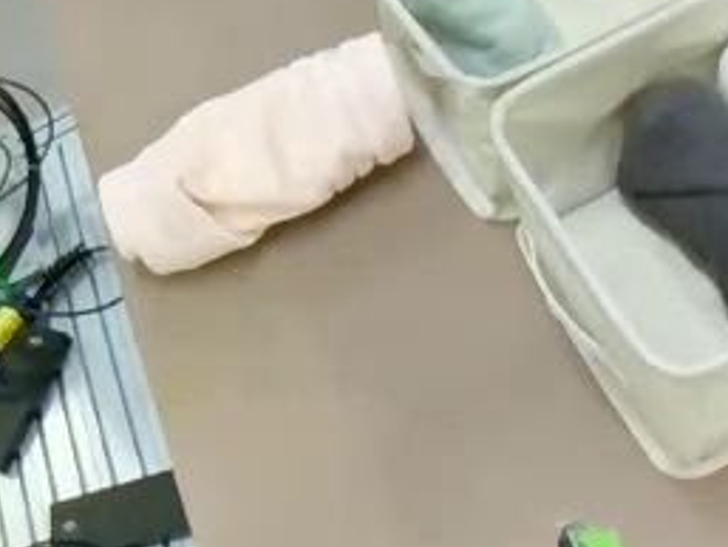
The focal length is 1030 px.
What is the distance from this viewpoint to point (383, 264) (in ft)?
2.404

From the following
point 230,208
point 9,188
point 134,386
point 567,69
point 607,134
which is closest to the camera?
point 567,69

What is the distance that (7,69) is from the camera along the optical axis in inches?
96.22

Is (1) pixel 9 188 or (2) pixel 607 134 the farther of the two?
(1) pixel 9 188

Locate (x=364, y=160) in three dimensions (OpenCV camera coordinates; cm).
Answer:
(0.0, -8.1, 73.7)

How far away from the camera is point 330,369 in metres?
0.699

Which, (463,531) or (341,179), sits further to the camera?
(341,179)

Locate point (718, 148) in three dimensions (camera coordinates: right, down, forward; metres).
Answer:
(0.221, -0.076, 0.614)

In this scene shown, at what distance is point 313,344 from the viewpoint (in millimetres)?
714

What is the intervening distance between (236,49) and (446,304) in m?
0.346

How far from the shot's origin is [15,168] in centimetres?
106.5

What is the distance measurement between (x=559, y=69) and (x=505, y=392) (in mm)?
206

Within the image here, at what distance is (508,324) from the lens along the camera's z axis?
0.680 m

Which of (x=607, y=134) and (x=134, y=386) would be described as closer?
(x=607, y=134)

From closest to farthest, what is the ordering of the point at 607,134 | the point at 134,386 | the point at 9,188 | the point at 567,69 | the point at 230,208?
the point at 567,69
the point at 607,134
the point at 230,208
the point at 134,386
the point at 9,188

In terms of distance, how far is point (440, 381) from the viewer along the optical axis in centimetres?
67.3

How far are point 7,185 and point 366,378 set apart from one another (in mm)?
553

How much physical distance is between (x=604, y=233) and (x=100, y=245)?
0.546 metres

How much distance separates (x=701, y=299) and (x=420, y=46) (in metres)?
0.244

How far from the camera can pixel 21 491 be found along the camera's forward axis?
2.928 ft

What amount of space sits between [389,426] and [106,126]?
0.416m

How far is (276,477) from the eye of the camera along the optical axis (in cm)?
66.7

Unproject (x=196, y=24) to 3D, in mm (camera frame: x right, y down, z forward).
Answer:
(-155, -235, 941)
